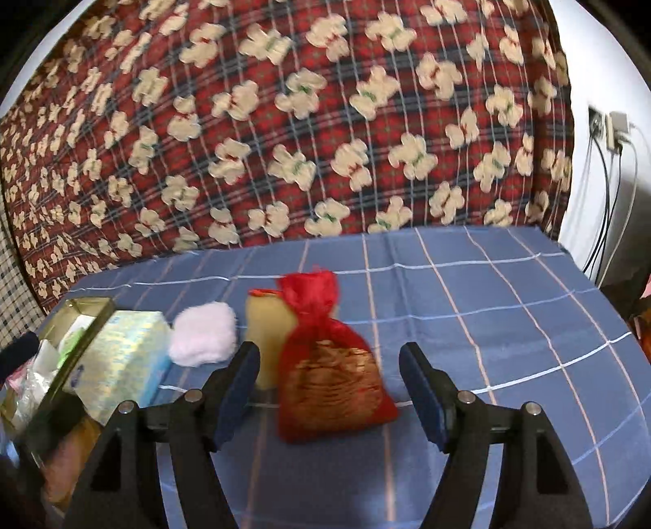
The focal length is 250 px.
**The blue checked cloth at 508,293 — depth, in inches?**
~9.4 inches

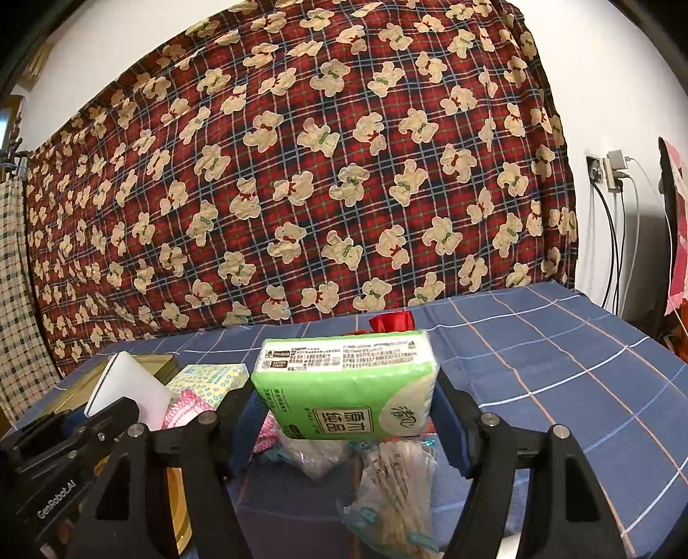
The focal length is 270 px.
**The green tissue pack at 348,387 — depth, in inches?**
~3.4 inches

